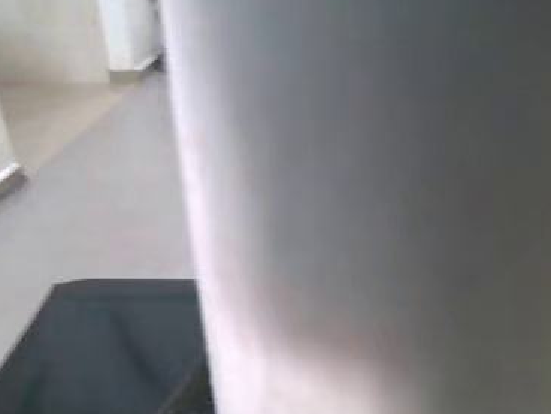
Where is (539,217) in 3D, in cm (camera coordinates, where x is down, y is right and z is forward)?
(0.1, 2.0, 4.3)

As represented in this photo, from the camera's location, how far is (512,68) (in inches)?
1.57

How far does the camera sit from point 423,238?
0.149 feet

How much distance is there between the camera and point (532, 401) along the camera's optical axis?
4.9 centimetres

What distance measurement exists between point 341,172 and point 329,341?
0.02 meters

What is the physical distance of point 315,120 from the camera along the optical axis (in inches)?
1.83

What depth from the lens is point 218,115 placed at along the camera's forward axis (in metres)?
0.05

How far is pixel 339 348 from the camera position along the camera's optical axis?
2.06 inches

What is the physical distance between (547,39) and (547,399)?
0.098 feet

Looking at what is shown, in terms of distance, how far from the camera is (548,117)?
4.0 cm

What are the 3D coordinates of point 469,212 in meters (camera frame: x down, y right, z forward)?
(0.000, 0.014, 0.044)

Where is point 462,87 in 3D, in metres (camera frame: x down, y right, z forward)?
(-0.008, 0.013, 0.041)

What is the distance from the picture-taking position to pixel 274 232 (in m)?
0.05

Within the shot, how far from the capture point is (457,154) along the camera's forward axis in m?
0.04

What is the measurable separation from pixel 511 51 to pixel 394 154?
0.01 meters
